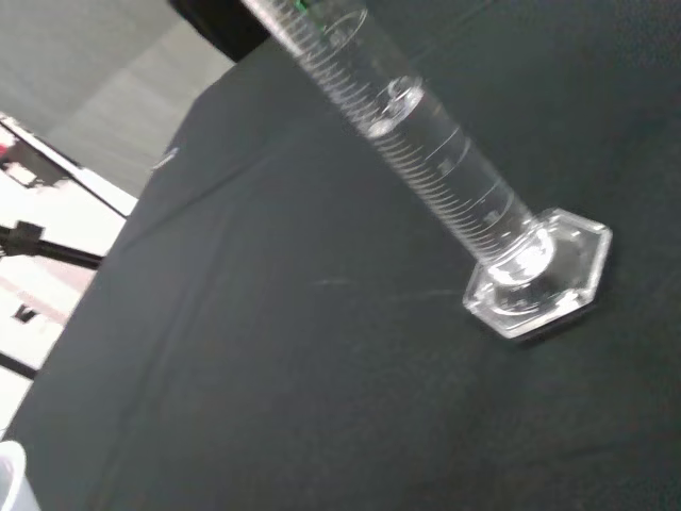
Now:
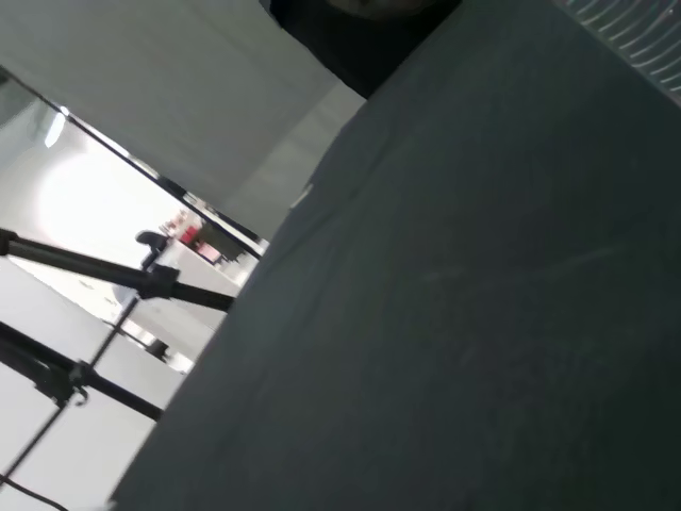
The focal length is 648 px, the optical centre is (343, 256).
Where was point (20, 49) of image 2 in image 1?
out of view
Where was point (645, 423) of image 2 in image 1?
[463, 406]
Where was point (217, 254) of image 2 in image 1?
[32, 178]
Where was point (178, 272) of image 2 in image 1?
[42, 229]
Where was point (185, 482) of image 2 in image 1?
[91, 435]
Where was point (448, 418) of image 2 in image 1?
[339, 394]
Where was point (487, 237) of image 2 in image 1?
[362, 257]
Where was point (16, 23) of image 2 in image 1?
out of view
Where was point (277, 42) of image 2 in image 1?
out of view
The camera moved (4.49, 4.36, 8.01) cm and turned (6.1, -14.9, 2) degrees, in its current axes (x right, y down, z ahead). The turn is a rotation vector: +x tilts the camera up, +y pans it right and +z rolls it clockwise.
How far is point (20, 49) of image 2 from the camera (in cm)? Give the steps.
In image 1: out of view, so can't triangulate
Estimated depth ≈ 203.5 cm
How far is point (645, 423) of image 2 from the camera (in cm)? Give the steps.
In image 1: (463, 406)
Lens distortion: small
Corrected for the turn = (463, 406) rotated by (-6.1, 14.9, -2) degrees = (666, 491)
Disparity in y = 491 - 423 = 68 px
Pixels from centre = 491 - 256 = 235 px
Depth = (focal length * move down - pixels from centre * move ahead) / disparity = (648 * 4.36 - 235 * 8.01) / 68 = (2825.28 - 1882.35) / 68 = 942.93 / 68 = 13.9 cm
